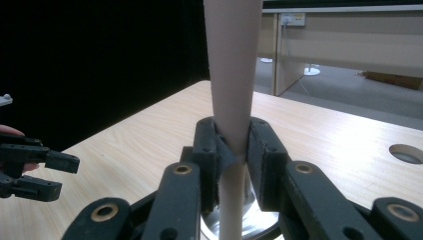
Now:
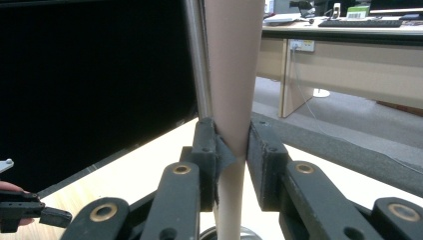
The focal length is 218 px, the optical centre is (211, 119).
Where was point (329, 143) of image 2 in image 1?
hidden
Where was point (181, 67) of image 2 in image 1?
[174, 37]
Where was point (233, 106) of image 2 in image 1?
moved
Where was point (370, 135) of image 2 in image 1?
[361, 107]
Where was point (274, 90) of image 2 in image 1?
[266, 71]
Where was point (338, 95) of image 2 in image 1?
[329, 73]
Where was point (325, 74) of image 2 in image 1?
[317, 48]
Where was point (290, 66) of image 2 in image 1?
[282, 42]
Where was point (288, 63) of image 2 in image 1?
[280, 39]
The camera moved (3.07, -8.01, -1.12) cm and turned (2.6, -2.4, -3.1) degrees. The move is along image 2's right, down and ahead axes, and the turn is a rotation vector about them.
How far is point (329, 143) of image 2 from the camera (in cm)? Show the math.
In image 1: hidden, so can't triangulate
Depth by eye ≈ 178.7 cm
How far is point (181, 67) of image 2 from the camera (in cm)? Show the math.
In image 1: (174, 37)
Lens distortion: small
Corrected for the turn = (174, 37) rotated by (-2.6, 2.4, 3.1) degrees = (188, 47)
Shift in y = 47 - 67 = -20 px
Pixels from centre = 47 - 119 = -72 px
Depth = (focal length * move down - pixels from centre * move ahead) / shift = (218 * (-8.01) - (-72) * (-1.12)) / (-20) = (-1746.18 - 80.64) / (-20) = -1826.82 / (-20) = 91.3 cm
